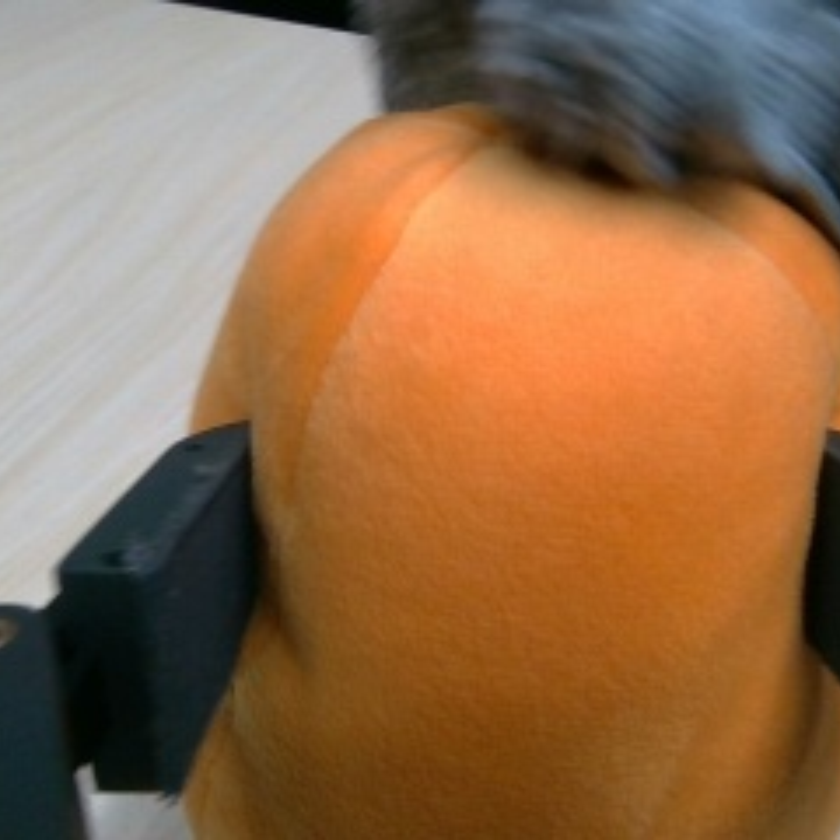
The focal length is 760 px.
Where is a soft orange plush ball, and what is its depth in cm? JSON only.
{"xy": [540, 365], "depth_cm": 7.4}
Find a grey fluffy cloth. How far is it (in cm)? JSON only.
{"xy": [778, 78], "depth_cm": 8.5}
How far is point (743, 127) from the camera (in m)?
0.084
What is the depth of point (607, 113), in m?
0.080
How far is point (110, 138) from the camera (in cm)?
35.8
